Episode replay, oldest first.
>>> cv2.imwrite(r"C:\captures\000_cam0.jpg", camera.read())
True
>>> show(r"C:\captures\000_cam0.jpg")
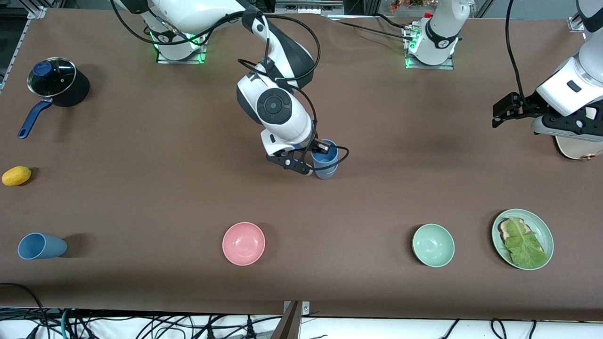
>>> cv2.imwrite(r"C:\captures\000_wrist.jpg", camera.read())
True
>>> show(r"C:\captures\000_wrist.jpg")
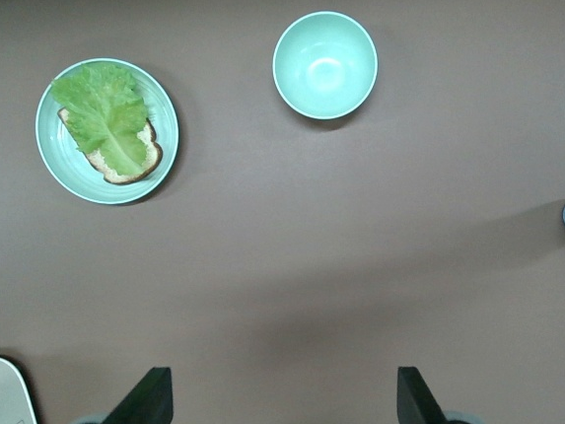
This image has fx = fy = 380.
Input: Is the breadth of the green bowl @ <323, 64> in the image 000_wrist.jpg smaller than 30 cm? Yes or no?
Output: yes
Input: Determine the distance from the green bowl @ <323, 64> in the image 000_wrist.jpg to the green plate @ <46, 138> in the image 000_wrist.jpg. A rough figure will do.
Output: Close to 41 cm.
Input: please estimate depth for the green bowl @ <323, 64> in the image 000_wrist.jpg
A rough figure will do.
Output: 54 cm, roughly.
